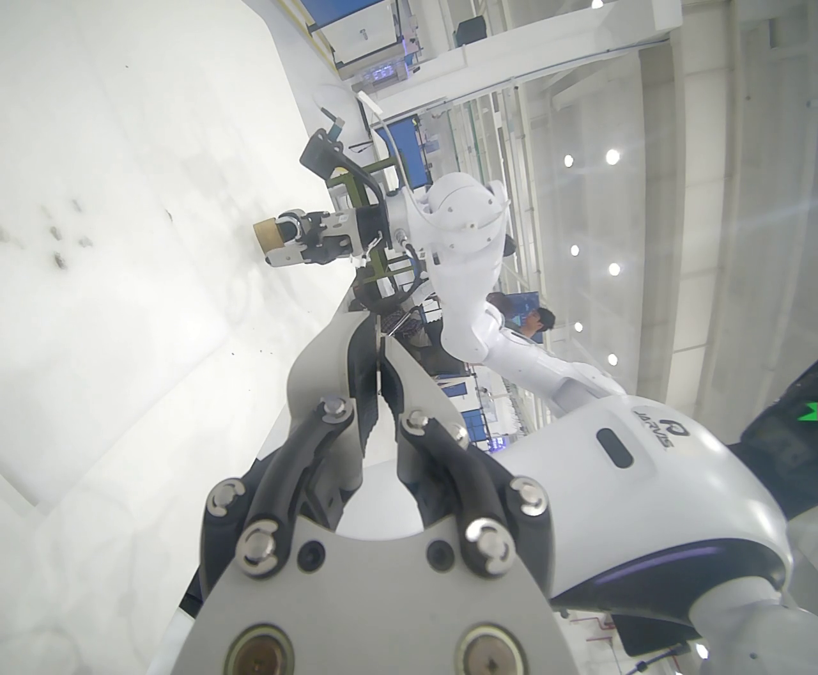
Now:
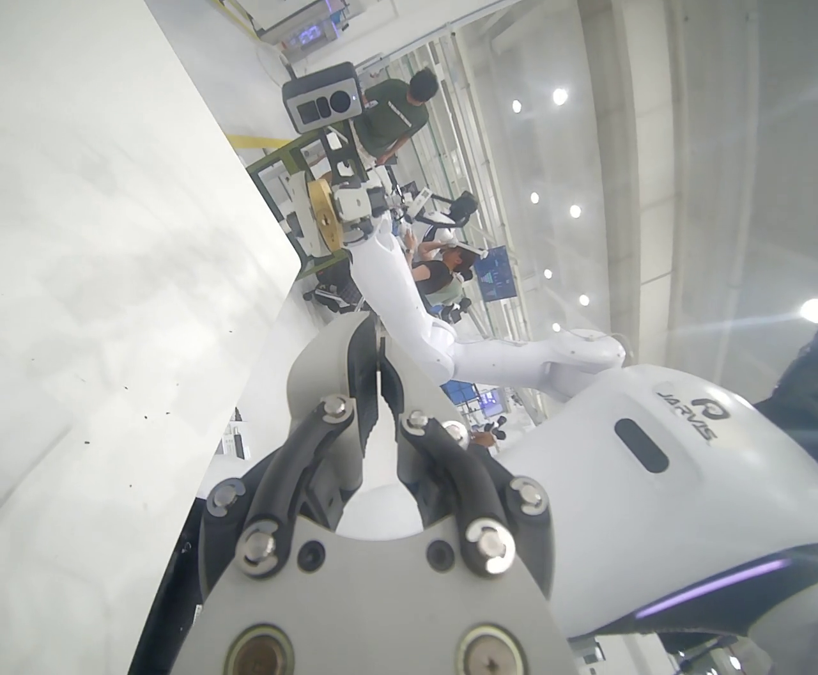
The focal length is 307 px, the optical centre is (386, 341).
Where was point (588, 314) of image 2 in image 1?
[614, 374]
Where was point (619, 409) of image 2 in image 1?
[602, 421]
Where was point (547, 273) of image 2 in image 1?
[577, 326]
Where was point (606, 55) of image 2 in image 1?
[662, 125]
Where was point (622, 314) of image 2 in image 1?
[650, 377]
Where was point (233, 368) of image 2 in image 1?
[304, 337]
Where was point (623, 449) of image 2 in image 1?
[600, 451]
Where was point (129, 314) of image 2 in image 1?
[253, 280]
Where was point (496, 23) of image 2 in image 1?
[560, 83]
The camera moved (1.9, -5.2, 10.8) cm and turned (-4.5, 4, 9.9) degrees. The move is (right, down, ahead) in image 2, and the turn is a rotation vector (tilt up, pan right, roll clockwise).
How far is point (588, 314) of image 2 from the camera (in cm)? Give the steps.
Match in image 1: (614, 374)
Lens distortion: small
Without the rotation = (614, 374) rotated by (4.5, -4, -9.9) degrees = (582, 313)
Disparity in x = 582 - 588 = -6 px, too small to triangulate
Depth ≈ 499.5 cm
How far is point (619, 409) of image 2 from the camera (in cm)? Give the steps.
Match in image 1: (602, 421)
Lens distortion: too large to triangulate
Depth ≈ 34.9 cm
